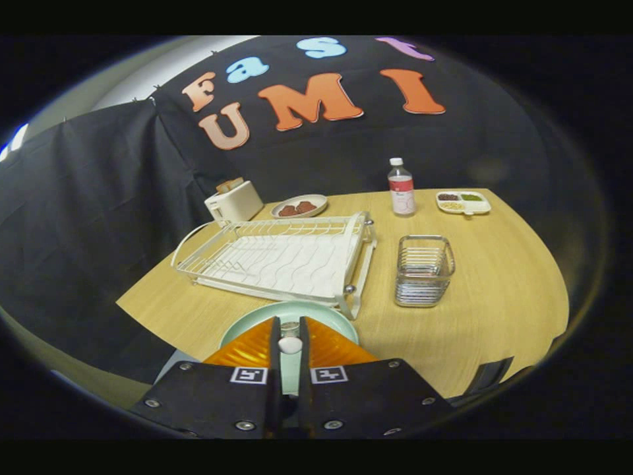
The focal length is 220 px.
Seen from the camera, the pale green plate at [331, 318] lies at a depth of 30.0 cm.
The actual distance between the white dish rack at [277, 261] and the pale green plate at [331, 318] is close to 23.4 cm.
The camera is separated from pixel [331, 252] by 47.6 cm.
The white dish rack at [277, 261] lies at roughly 49.1 cm from the camera.
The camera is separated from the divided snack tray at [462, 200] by 51.0 cm.
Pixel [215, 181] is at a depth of 97.5 cm.
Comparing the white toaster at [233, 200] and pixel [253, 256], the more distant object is the white toaster at [233, 200].
